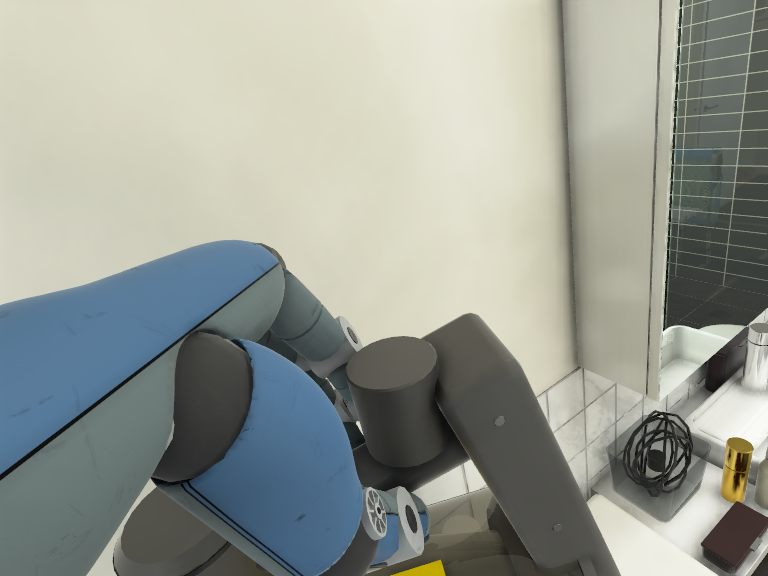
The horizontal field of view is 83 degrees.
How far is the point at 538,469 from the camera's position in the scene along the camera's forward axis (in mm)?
222

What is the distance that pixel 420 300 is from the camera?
0.56 meters

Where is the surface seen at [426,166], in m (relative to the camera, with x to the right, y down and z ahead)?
(0.051, -0.145, 0.515)

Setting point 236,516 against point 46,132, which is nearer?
point 236,516

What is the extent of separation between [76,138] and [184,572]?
322 mm

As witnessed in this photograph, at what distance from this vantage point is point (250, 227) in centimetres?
42.6

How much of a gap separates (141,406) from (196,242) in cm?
34.6

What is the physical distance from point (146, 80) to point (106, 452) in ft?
1.21

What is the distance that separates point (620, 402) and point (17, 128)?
1.03 m

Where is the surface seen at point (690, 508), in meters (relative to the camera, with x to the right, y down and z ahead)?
(0.601, 0.432, 0.846)

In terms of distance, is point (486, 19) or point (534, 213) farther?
point (534, 213)

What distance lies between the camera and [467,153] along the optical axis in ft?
1.78

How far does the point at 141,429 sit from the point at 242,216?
1.173ft

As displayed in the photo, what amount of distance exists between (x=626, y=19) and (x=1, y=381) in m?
0.64

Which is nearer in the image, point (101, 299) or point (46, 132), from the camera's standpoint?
point (101, 299)

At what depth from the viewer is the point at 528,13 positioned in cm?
53.8

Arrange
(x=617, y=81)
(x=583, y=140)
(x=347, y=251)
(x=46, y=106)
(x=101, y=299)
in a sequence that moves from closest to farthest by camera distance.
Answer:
(x=101, y=299) → (x=46, y=106) → (x=347, y=251) → (x=617, y=81) → (x=583, y=140)

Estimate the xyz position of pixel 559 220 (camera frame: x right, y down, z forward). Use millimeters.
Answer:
(271, -104, 667)

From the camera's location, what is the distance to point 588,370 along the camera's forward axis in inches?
30.36

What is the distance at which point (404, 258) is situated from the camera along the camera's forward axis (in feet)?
1.75

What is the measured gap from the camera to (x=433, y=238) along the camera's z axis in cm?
54.8

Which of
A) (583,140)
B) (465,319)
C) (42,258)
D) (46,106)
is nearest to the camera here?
(465,319)

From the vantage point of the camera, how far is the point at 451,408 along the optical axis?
200mm
